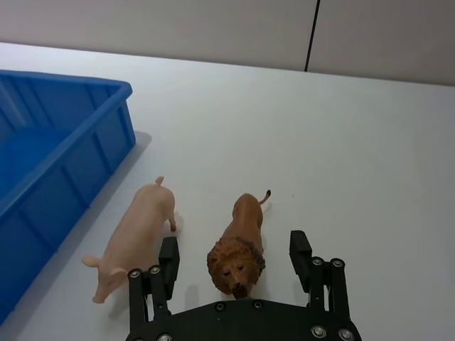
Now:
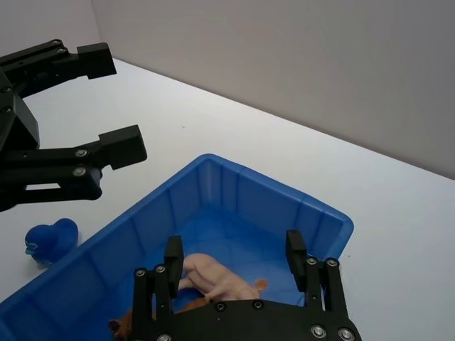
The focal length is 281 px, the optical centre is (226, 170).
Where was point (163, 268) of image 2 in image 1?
on the gripper
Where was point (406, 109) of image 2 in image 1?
[194, 10]
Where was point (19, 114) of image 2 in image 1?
moved
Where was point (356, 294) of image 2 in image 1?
[163, 150]
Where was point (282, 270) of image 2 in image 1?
hidden
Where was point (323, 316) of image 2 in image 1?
on the gripper
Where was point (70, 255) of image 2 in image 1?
out of view
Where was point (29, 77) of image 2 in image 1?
out of view
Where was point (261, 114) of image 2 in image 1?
[83, 52]
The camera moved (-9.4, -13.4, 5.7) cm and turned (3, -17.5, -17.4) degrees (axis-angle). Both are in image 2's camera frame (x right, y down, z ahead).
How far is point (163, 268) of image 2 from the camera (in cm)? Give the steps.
Same point in image 1: it moves with the camera, so can't triangulate
Estimated depth ≈ 15.0 cm
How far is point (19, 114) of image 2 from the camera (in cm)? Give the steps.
Same point in image 1: it moved, so can't triangulate
Estimated depth ≈ 13.3 cm
